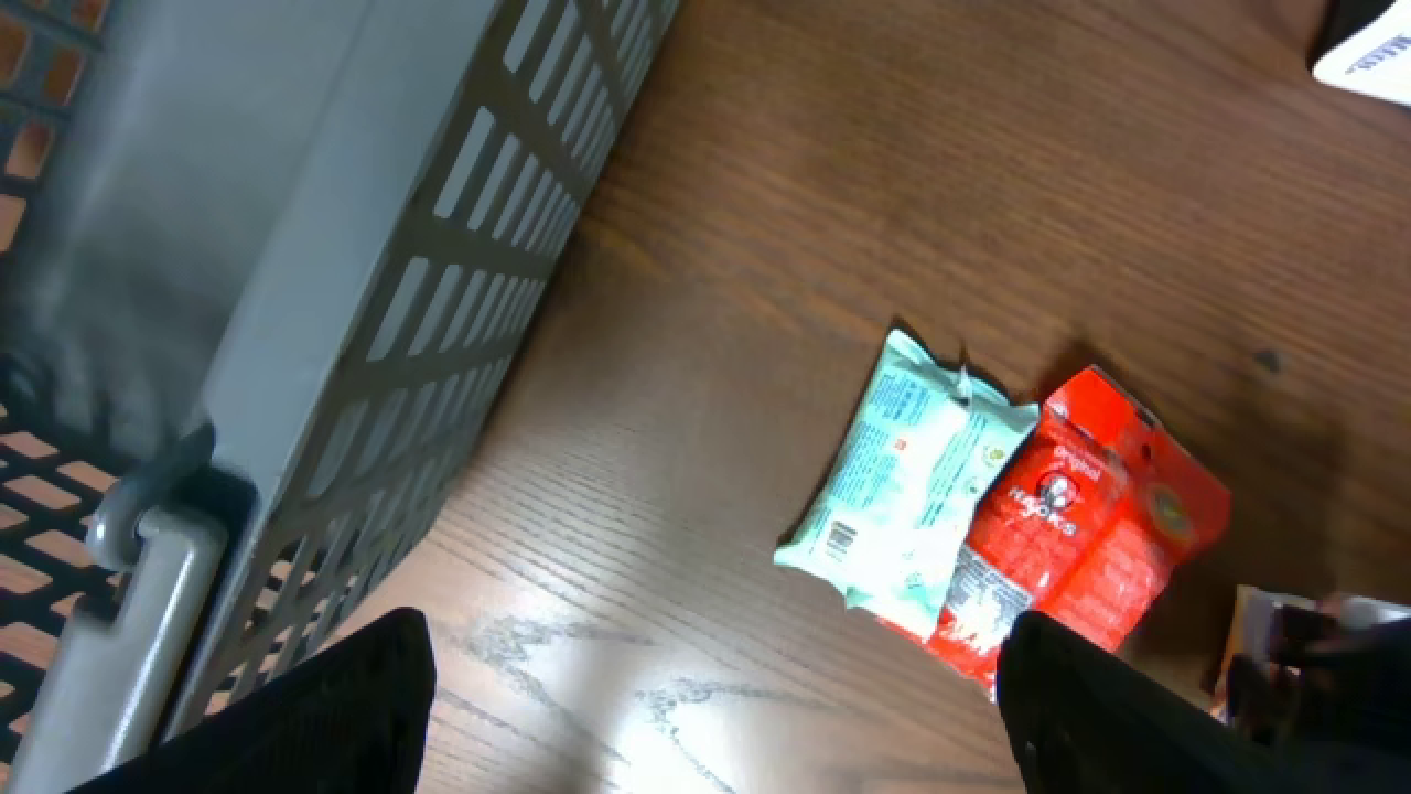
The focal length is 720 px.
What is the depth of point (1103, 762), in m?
0.073
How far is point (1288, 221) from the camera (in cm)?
35.9
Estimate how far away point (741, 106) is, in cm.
36.2
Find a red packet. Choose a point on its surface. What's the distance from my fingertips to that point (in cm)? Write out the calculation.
Where the fingertips would meet: pixel (704, 650), depth ≈ 9.5 cm
Red packet: pixel (1105, 506), depth ≈ 33.5 cm
Forward = object depth − fingertip depth = 33.5 − 9.5 = 24.0 cm
Right of the fingertips ≈ 18.7 cm
Down from the fingertips ≈ 1.8 cm
Total distance = √(forward² + right² + down²) = √(24.0² + 18.7² + 1.8²) = 30.5 cm
